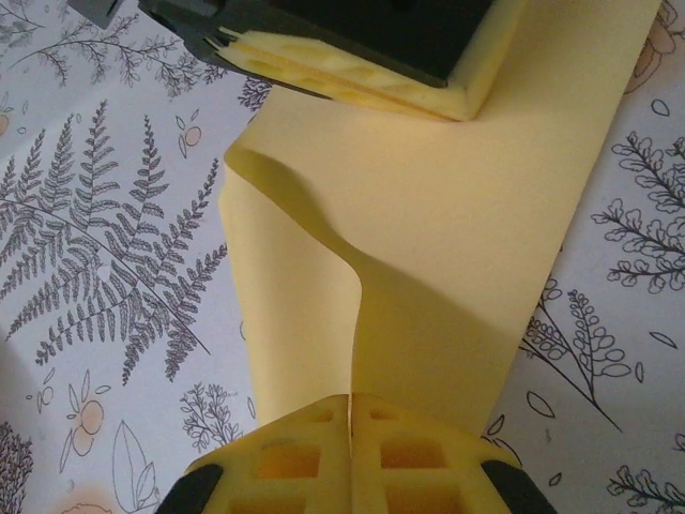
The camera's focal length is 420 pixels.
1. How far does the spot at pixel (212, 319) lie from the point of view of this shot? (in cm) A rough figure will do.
roughly 13 cm
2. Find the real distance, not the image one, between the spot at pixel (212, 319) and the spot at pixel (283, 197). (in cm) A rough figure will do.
roughly 4 cm
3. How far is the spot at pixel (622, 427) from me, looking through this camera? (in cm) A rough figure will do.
roughly 8 cm
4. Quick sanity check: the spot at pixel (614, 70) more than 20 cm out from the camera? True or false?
false
